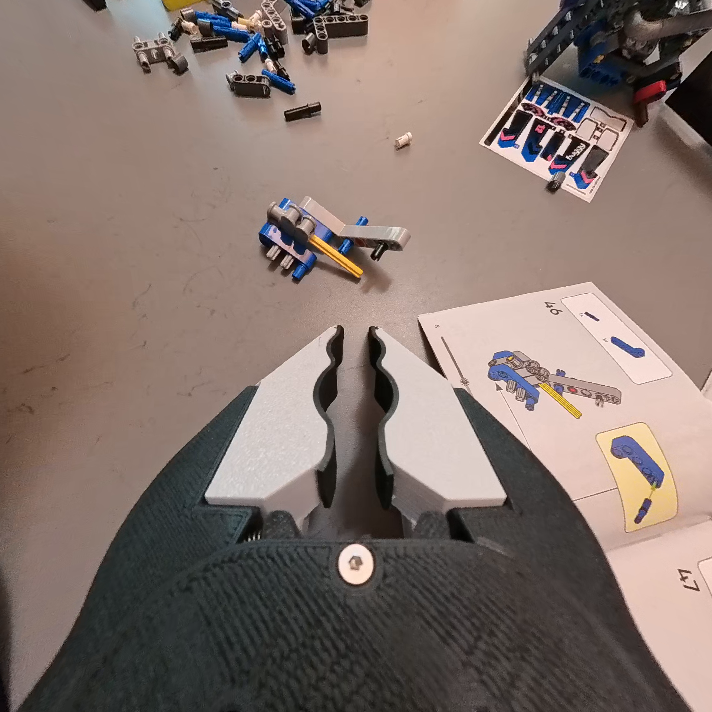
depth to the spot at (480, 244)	0.174 m
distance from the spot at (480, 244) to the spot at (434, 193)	0.044 m
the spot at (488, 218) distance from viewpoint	0.179 m
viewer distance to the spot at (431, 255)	0.171 m
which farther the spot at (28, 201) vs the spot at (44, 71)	the spot at (44, 71)
